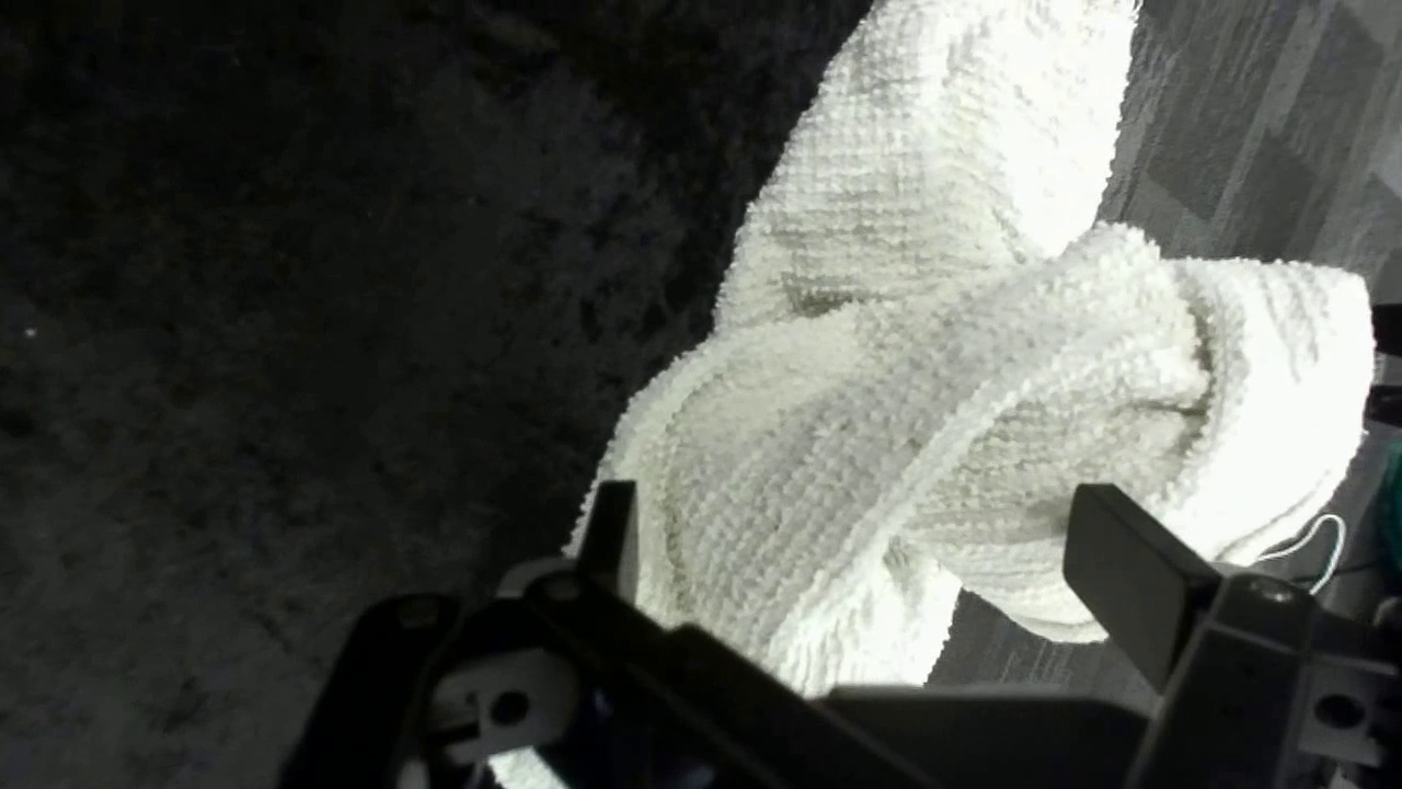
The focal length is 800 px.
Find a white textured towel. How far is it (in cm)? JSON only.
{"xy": [854, 407], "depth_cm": 17.3}
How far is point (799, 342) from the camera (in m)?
0.200
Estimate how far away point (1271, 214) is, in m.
1.741
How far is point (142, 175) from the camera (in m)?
0.162
